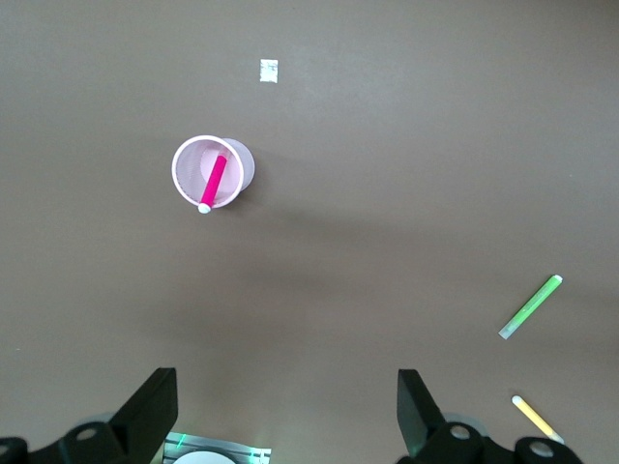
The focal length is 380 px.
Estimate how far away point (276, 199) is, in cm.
57.1
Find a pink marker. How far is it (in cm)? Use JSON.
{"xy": [205, 207], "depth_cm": 46.7}
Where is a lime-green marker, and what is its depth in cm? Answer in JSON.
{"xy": [548, 287], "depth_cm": 58.2}
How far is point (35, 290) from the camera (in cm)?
62.4
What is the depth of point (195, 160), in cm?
52.8
